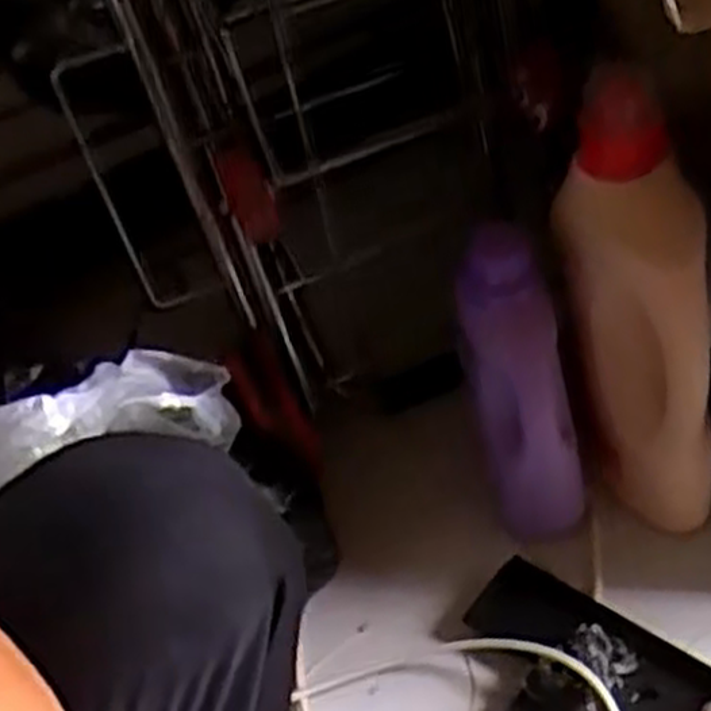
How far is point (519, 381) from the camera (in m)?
0.811
